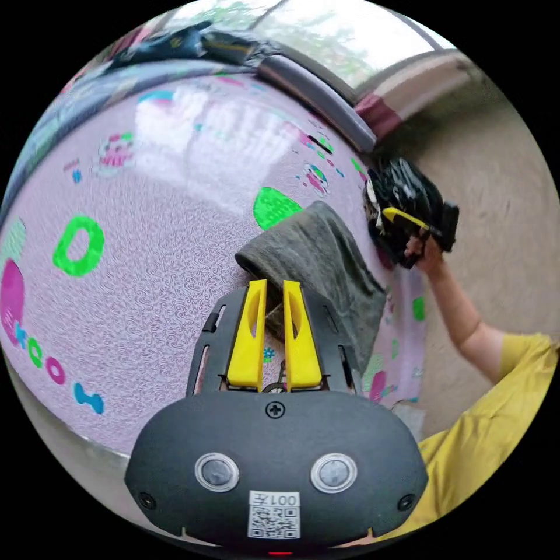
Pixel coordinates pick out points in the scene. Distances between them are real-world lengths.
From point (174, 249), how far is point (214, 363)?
23.2cm

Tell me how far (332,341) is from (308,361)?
0.056 ft

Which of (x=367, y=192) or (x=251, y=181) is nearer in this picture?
(x=251, y=181)

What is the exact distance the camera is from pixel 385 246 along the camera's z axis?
0.69 metres

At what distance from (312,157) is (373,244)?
0.45m

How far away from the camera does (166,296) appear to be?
207mm

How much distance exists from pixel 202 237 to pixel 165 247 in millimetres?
65

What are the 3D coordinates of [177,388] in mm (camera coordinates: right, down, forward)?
(-159, 154, 184)

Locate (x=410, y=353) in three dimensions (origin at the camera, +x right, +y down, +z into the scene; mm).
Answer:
(707, 387, 708)

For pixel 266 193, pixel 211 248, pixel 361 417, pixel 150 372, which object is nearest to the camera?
pixel 361 417

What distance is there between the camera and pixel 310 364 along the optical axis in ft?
0.23

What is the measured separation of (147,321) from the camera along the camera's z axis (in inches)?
7.18

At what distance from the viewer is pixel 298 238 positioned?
11.88 inches

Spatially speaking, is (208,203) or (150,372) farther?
(208,203)

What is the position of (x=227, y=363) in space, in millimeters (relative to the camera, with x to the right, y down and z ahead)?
(-26, 36, 67)

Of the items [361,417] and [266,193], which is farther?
[266,193]

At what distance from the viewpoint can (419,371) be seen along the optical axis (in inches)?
24.88

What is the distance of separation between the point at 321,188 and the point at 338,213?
4.19 inches

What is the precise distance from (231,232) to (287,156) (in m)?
0.38

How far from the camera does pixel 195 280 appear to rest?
237 millimetres

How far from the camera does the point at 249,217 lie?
0.32m

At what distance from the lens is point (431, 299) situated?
2.353ft

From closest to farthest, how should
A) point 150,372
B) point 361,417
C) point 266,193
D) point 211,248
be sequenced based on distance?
1. point 361,417
2. point 150,372
3. point 211,248
4. point 266,193
